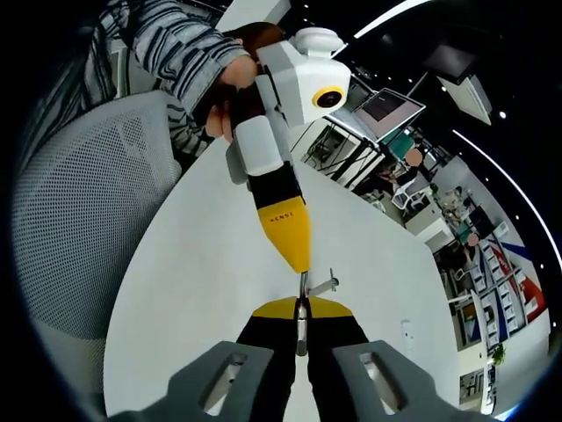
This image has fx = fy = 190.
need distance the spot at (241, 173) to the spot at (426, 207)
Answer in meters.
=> 3.785 meters
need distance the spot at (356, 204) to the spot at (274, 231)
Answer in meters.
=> 0.555 meters
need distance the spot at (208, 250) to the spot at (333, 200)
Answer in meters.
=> 0.377 meters
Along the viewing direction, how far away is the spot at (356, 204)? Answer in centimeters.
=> 59.5 centimeters
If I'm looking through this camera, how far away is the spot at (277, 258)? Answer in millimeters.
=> 298 millimeters
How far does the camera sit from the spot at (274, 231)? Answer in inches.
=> 3.5 inches
